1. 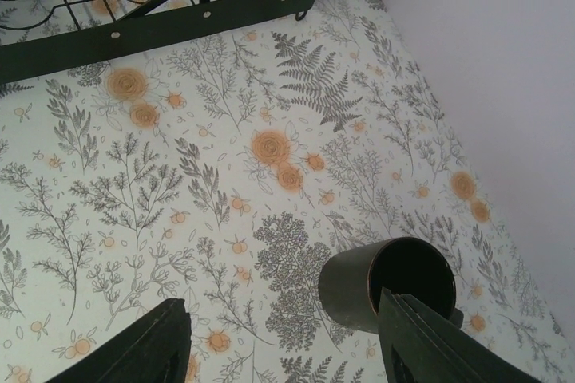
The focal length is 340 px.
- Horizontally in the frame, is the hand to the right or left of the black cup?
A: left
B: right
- A
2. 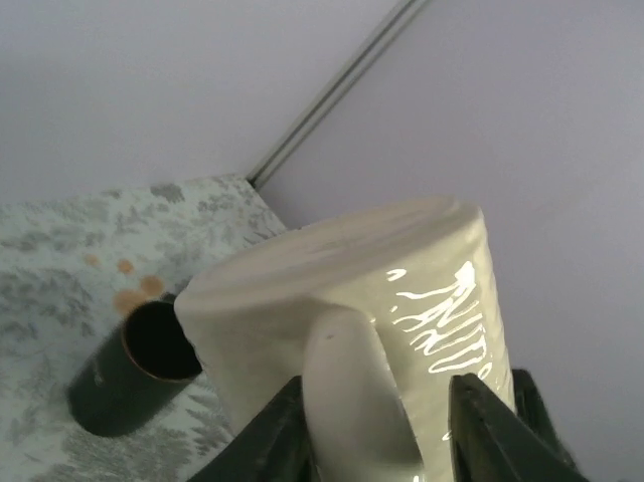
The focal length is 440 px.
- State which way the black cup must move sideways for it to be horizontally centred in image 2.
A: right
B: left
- A
